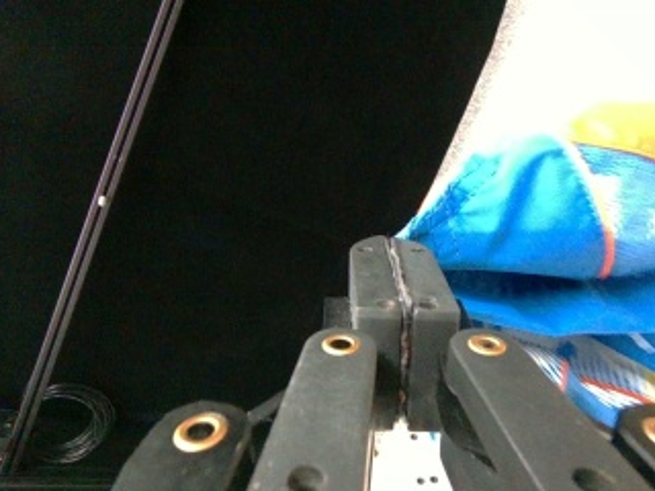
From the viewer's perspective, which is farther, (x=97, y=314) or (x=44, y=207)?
(x=97, y=314)

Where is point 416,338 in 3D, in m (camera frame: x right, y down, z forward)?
(0.017, 0.017, 0.082)

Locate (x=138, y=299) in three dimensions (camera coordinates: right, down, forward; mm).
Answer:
(-506, 146, 1211)

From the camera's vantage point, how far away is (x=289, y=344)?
140.0 centimetres

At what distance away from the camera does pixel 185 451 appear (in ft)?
0.177

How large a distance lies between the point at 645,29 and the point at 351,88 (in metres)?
0.797

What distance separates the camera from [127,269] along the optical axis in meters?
1.170

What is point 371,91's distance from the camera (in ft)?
3.863

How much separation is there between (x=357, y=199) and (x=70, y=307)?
0.789 meters

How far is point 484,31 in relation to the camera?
1.195 meters

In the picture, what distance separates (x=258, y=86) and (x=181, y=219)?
391 millimetres

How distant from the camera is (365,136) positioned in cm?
121.9

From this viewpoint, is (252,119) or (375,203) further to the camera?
(375,203)

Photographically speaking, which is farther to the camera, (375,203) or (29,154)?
(375,203)

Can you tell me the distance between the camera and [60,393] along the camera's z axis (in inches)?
48.56

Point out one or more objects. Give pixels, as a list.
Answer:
- blue cloth (613,277)

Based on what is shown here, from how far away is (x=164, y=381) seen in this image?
1.330 meters

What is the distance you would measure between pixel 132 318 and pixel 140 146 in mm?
467
